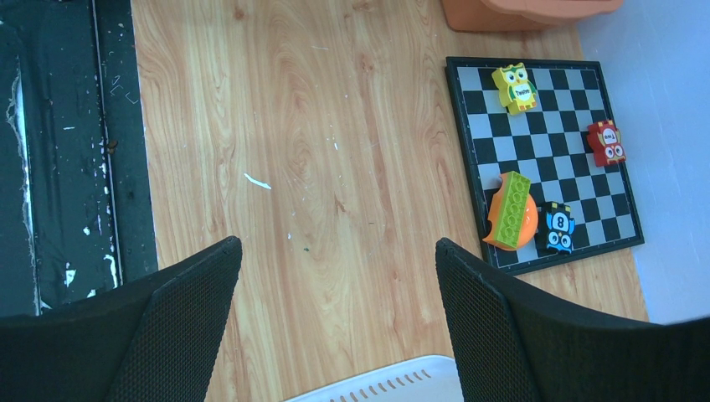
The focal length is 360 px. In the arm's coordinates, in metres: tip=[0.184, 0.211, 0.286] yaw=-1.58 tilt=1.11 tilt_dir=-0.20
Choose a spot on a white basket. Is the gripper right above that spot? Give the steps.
White basket: at (420, 378)
Going straight down, the gripper lands at: (258, 264)
Error right in the picture ≈ 0.193 m
Error up in the picture ≈ -0.130 m
Picture right, in the arm's axes = (cos(yaw), sin(yaw)) = (cos(-1.58), sin(-1.58)) = (-0.009, -1.000)
Picture up, in the arm's axes = (-sin(yaw), cos(yaw)) = (1.000, -0.009)
Move = error right × picture right + error up × picture up = 0.193 × (-0.009, -1.000) + (-0.130) × (1.000, -0.009) = (-0.132, -0.192) m
Goal = tip + move = (0.184, 0.211) + (-0.132, -0.192) = (0.052, 0.019) m
Length of the move = √((-0.132)² + (-0.192)²) = 0.233 m
Lined up (within 0.02 m)? 0.233 ≥ 0.02, so no
